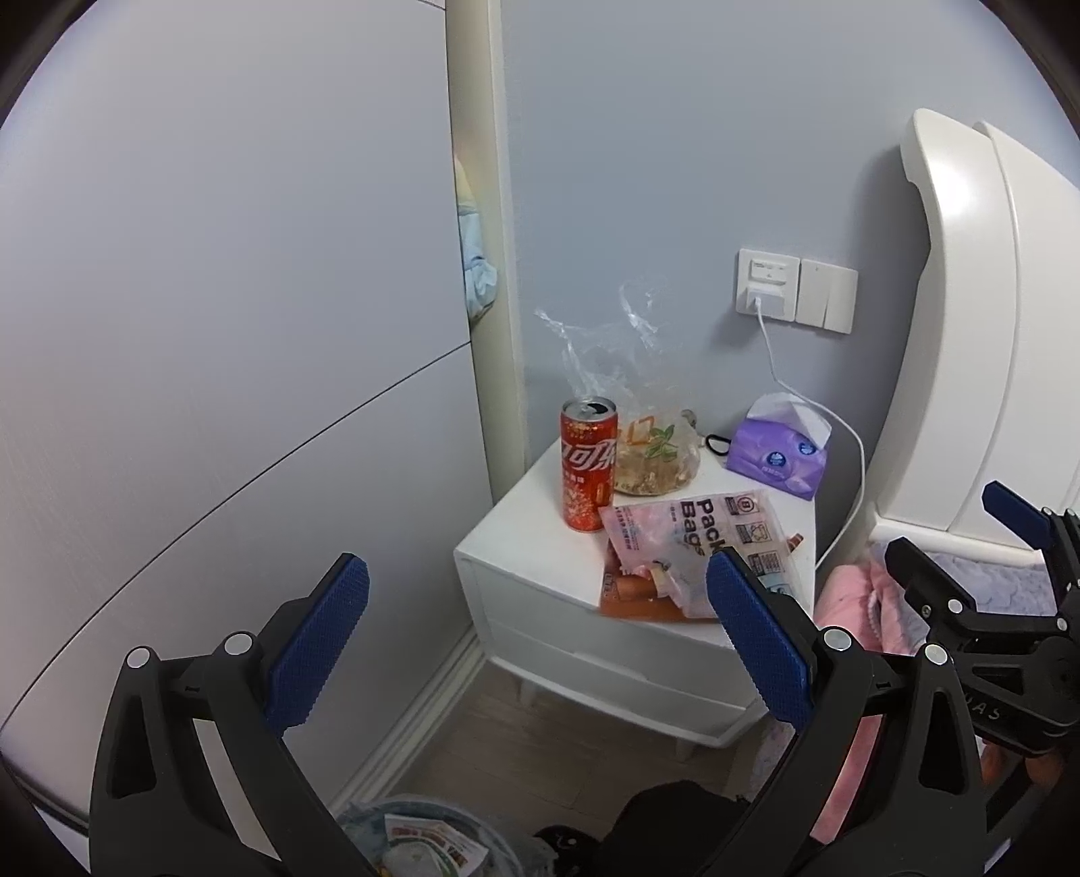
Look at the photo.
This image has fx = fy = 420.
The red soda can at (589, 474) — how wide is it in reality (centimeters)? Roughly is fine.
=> Best guess: 5 cm.
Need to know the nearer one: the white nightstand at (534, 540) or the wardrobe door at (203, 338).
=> That's the wardrobe door.
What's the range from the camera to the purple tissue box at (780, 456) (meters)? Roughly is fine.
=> Looks like 0.47 m.
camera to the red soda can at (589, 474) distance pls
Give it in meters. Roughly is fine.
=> The red soda can at (589, 474) sits about 0.42 m away.
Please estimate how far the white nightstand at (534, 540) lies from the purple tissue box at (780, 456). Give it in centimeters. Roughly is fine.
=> They're about 33 cm apart.
